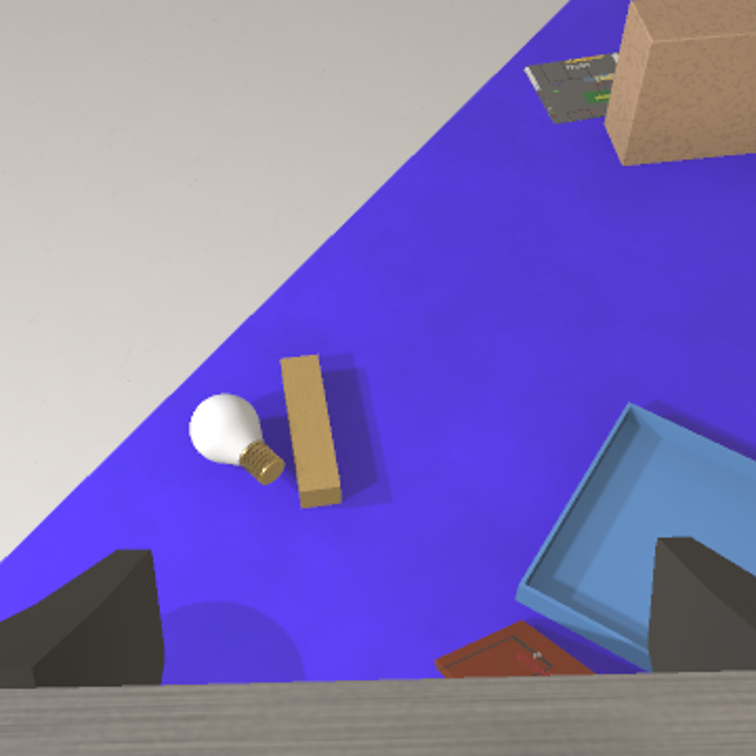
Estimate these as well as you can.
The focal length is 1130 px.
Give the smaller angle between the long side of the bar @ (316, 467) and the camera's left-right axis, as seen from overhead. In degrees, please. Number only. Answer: 81
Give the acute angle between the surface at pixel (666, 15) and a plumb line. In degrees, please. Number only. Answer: 90
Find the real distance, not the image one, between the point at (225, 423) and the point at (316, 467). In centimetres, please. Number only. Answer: 4.2
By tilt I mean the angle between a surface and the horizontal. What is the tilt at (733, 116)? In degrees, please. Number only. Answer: 90
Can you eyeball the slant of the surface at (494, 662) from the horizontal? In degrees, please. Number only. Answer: 41
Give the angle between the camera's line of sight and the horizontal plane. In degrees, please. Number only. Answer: 52
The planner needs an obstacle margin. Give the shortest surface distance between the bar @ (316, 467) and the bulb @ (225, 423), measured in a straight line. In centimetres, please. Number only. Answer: 0.5
